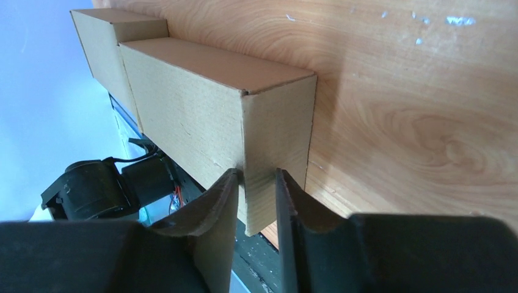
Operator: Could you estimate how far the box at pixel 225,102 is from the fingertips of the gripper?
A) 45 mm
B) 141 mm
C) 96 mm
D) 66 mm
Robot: A
